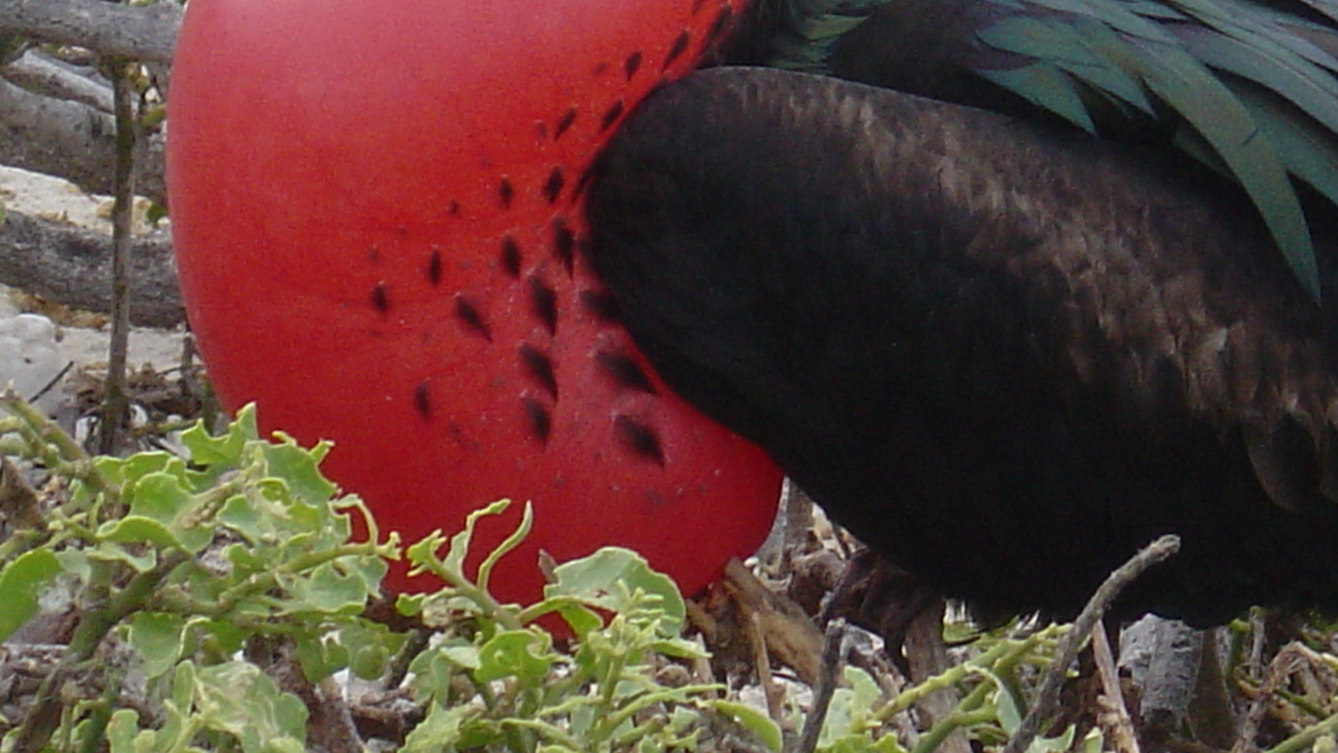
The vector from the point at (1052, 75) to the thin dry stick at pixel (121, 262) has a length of thirteen inches.
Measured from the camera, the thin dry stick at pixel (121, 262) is forty-seven inches away.
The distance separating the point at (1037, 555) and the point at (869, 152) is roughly six inches.
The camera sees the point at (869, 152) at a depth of forty inches.
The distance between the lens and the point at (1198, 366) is forty-one inches.
